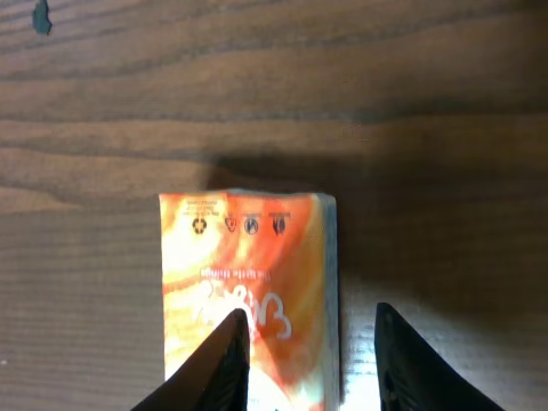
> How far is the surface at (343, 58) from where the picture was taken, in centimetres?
11.9
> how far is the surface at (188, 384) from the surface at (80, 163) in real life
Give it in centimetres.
12.6
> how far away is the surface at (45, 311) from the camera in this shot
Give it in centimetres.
16.7
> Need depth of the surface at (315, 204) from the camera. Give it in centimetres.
9.8
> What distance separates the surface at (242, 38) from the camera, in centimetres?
13.2
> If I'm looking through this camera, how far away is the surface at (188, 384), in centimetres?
6.2
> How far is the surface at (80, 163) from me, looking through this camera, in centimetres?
15.9
